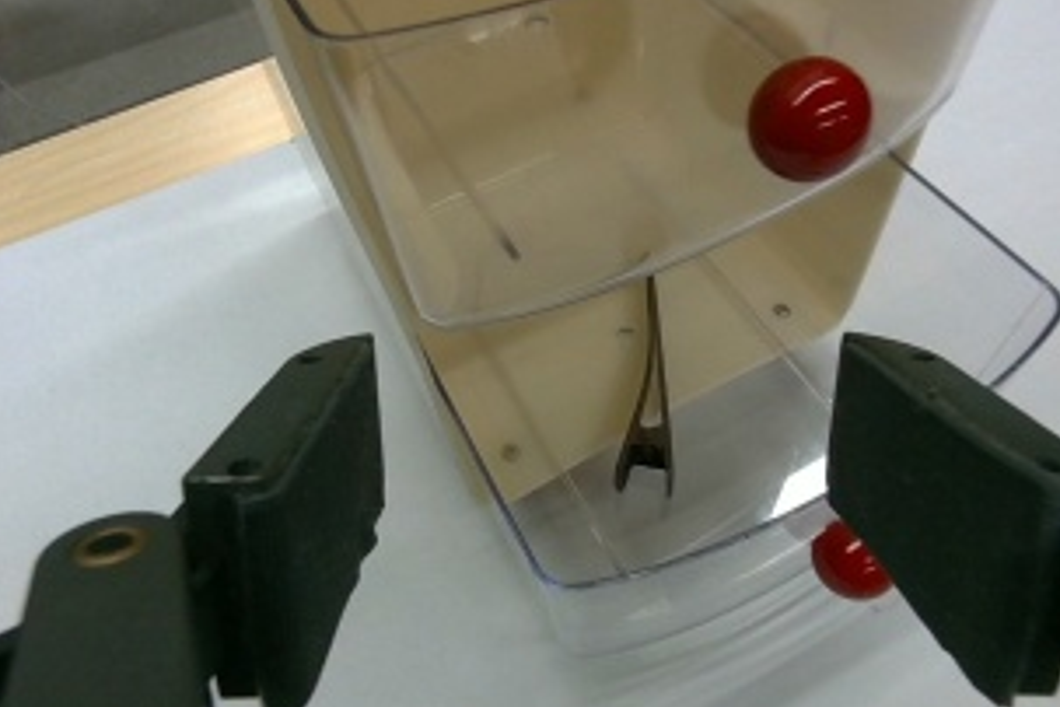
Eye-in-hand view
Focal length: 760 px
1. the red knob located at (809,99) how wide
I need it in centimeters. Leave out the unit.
1.6
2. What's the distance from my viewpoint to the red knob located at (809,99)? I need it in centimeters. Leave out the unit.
10.6
